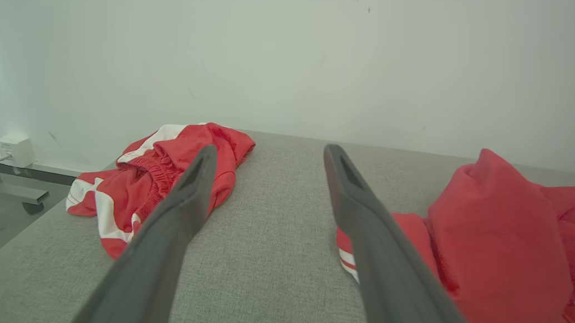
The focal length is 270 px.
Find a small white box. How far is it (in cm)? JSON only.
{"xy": [15, 150], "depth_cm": 77.3}
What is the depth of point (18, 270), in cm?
23.7
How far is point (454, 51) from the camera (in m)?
0.560
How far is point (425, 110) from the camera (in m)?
0.613
